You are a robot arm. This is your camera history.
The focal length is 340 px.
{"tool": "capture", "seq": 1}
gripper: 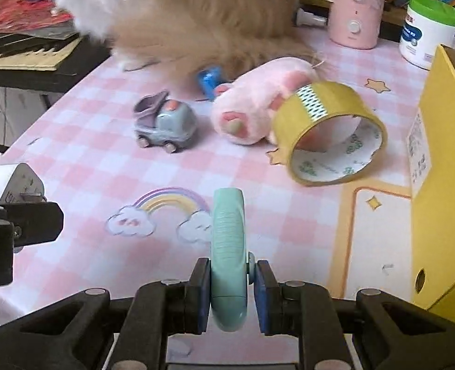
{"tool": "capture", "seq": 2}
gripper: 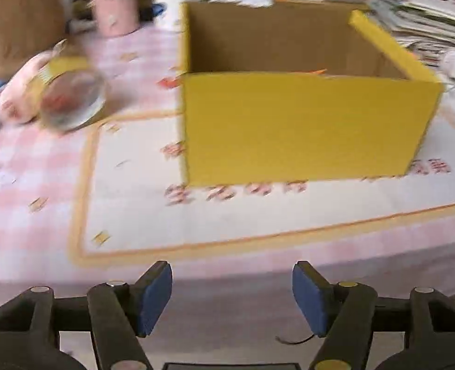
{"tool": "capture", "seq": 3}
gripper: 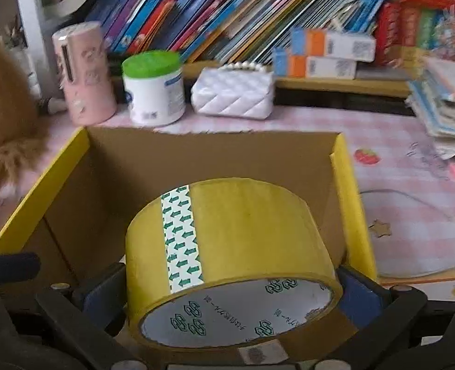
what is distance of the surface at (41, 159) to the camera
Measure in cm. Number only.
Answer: 48.3
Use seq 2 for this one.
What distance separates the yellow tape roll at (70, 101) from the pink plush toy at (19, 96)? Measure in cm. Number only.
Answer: 7.1
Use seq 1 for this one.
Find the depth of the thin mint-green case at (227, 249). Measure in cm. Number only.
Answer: 13.3
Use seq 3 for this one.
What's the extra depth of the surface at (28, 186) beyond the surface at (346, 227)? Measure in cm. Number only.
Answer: 20.3
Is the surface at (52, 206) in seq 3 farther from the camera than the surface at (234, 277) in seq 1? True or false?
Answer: true
